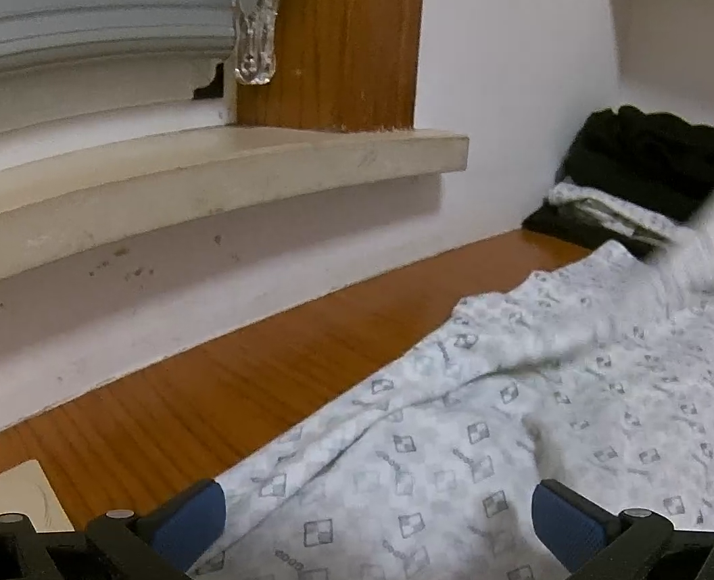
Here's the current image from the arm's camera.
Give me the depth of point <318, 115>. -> Along the camera's viewing axis, point <318, 115> is 31 cm out.
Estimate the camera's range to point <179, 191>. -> The camera is separated from point <179, 191> by 21 cm.
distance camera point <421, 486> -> Looking through the camera, point <421, 486> is about 18 cm away.
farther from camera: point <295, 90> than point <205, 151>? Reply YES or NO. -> YES
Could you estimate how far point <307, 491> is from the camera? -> The distance between the camera and point <307, 491> comes out to 18 cm.
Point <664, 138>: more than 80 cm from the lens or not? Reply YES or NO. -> NO
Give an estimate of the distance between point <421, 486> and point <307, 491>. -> In the real scene, point <421, 486> and point <307, 491> are separated by 4 cm, point to point.
